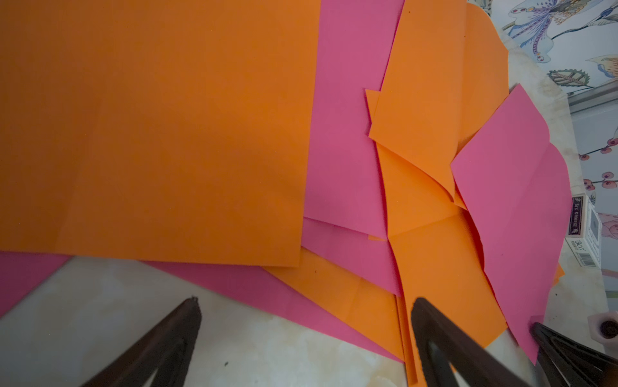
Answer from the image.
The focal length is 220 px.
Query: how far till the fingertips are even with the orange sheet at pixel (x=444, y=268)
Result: ~7.0 cm.
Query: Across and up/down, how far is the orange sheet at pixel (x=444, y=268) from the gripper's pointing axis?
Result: Right: 11.5 cm, down: 4.8 cm.
